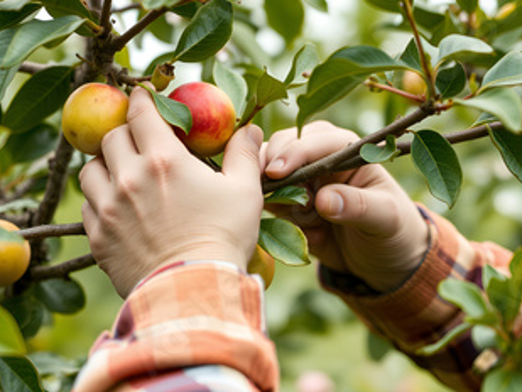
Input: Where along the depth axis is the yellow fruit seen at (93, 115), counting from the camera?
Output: 662 millimetres
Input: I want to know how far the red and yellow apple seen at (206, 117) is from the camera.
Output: 673 millimetres
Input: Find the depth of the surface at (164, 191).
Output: 634 millimetres
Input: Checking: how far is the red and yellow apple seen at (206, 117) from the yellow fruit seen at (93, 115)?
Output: 61 millimetres
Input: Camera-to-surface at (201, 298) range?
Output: 598 millimetres
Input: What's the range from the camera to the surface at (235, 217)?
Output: 636 millimetres
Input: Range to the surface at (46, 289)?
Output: 825 millimetres
